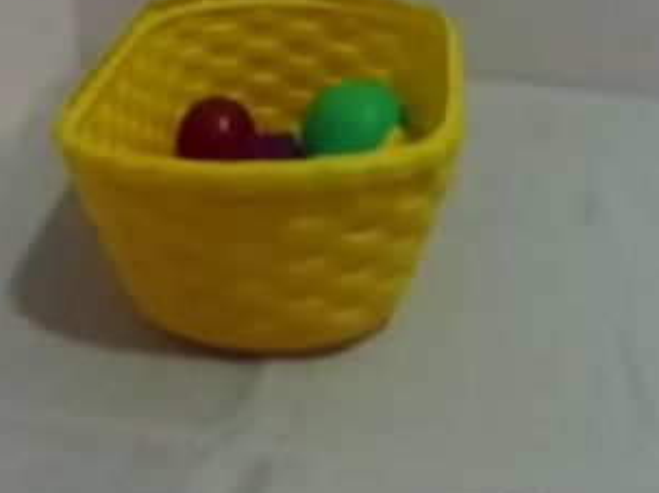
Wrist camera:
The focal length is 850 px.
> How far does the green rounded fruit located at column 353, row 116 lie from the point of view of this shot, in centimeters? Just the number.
44.0
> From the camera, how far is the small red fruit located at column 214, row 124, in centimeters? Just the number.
44.6
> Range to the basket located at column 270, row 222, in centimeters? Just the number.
33.8
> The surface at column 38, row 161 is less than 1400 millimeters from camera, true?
yes
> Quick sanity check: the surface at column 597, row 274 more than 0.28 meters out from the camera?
yes
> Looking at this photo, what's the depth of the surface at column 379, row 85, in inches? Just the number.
18.2
